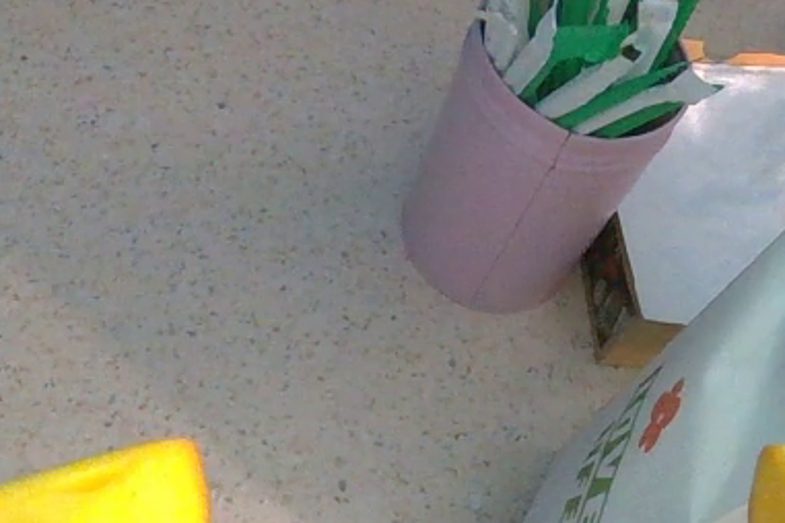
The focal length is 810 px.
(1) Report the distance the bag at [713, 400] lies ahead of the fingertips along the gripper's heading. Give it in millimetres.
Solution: Around 97 millimetres.
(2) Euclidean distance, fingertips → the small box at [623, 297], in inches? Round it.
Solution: Around 13 inches.
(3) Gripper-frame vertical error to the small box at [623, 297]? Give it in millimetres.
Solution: 167 millimetres down.
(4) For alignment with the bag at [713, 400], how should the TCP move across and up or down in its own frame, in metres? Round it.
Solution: 0.06 metres to the right, then 0.07 metres down.
